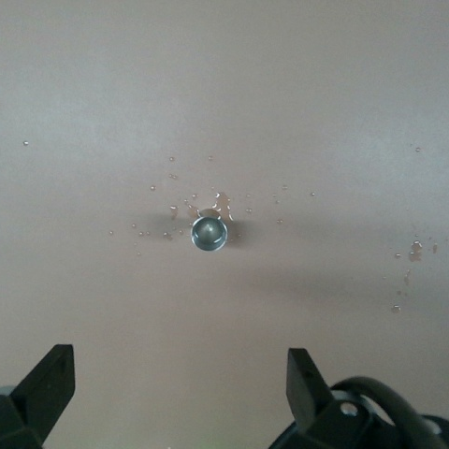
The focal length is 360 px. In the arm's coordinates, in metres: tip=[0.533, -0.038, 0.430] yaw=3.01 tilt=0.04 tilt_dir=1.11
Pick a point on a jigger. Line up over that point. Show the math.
Jigger: pixel (208, 233)
Spot straight below the gripper: (199, 245)
Error right in the image: about 0.011 m
Error up in the image: about 0.016 m
Image right, in the arm's axes = (cos(yaw), sin(yaw)) = (cos(3.01), sin(3.01)) = (-0.991, 0.131)
Image up, in the arm's axes = (-sin(yaw), cos(yaw)) = (-0.131, -0.991)
Move = error right * image right + error up * image up = 0.011 * (-0.991, 0.131) + 0.016 * (-0.131, -0.991) = (-0.013, -0.014) m
Goal = tip + move = (0.533, -0.038) + (-0.013, -0.014) = (0.520, -0.052) m
Length of the move = sqrt((-0.013)^2 + (-0.014)^2) = 0.019 m
Lined up before moving (within 0.02 m)? 0.019 < 0.02, so yes
